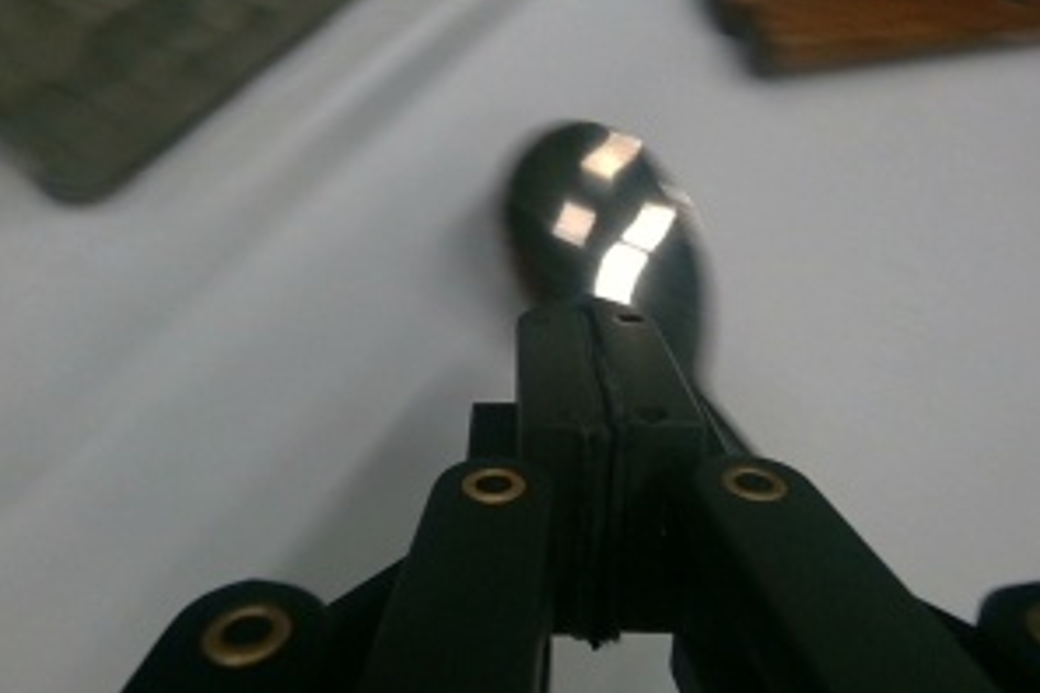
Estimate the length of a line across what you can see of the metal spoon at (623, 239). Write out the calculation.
True size ≈ 3.8 cm
Edges: (513, 178), (703, 283)
Apparent size = √((703 − 513)² + (283 − 178)²) = 217 px
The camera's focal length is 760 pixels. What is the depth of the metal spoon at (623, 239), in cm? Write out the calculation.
Depth = focal length × true size ÷ apparent size = 760 × 3.8 ÷ 217 = 13.3 cm
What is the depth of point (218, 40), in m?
0.15
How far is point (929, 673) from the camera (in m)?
0.05
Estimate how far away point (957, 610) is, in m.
0.12
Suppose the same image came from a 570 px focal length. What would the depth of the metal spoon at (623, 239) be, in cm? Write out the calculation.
Depth = focal length × true size ÷ apparent size = 570 × 3.8 ÷ 217 = 10.0 cm
